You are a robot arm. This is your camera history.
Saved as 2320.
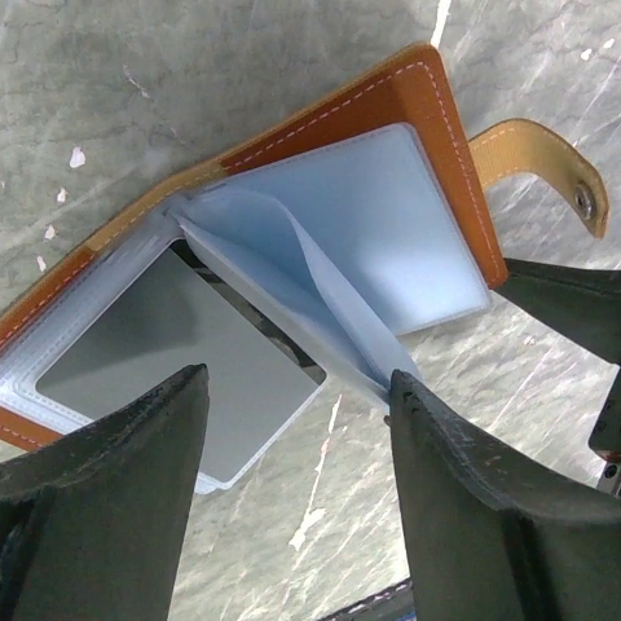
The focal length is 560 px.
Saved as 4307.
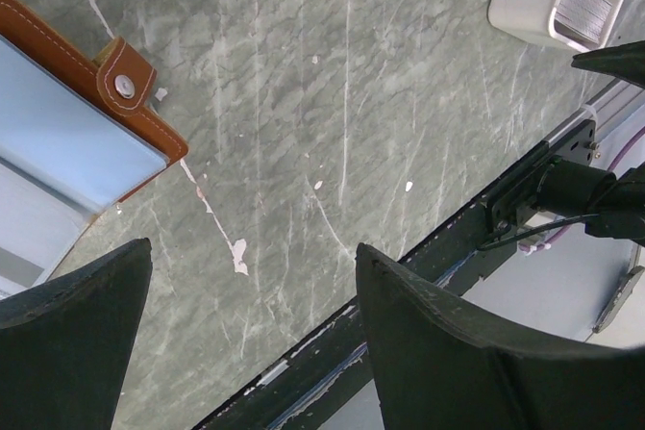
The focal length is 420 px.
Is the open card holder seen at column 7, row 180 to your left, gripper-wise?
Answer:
yes
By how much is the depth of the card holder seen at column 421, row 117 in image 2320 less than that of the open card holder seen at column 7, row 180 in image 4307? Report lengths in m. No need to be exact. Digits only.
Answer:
0.07
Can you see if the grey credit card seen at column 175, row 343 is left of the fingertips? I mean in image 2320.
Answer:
yes
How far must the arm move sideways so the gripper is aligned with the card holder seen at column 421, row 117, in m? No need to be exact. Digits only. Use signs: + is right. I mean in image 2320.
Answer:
0.03
